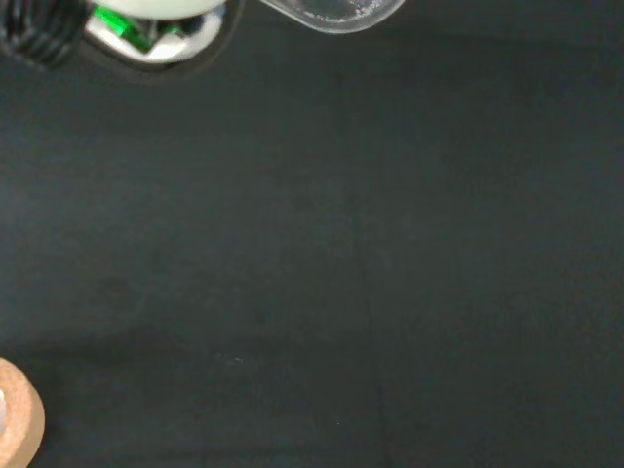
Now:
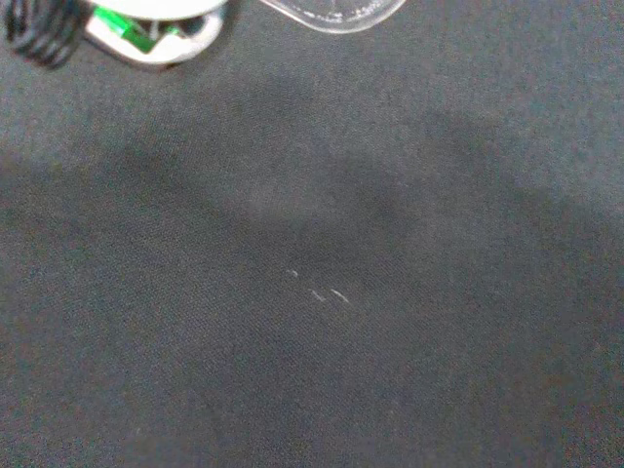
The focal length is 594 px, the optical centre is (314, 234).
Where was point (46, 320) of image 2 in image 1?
[125, 397]
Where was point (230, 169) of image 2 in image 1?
[186, 316]
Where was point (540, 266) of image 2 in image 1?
[324, 329]
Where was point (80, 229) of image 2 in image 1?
[128, 357]
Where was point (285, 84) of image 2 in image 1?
[202, 272]
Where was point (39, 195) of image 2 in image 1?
[107, 346]
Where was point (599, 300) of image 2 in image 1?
[349, 337]
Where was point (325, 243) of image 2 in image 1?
[233, 339]
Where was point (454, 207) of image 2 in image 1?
[285, 311]
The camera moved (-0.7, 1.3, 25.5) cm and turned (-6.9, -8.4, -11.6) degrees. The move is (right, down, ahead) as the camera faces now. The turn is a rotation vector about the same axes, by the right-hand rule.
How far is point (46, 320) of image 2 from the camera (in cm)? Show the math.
Match in image 1: (125, 397)
Lens distortion: small
Corrected for the turn = (125, 397) rotated by (6.9, 8.4, 11.6) degrees = (200, 288)
Disparity in x = 200 - 46 = 154 px
Pixels from centre = 200 - 314 = -114 px
Depth = (focal length × move right - pixels from centre × move ahead) / disparity = (594 × (-0.7) - (-114) × 25.5) / 154 = (-415.8 - (-2907)) / 154 = 2491.2 / 154 = 16.2 cm
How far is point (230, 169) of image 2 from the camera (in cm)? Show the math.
Match in image 1: (186, 316)
Lens distortion: small
Corrected for the turn = (186, 316) rotated by (6.9, 8.4, 11.6) degrees = (269, 225)
Disparity in y = 225 - 169 = 56 px
Pixels from centre = 225 - 234 = -9 px
Depth = (focal length × move down - pixels from centre × move ahead) / disparity = (594 × 1.3 - (-9) × 25.5) / 56 = (772.2 - (-229.5)) / 56 = 1001.7 / 56 = 17.9 cm
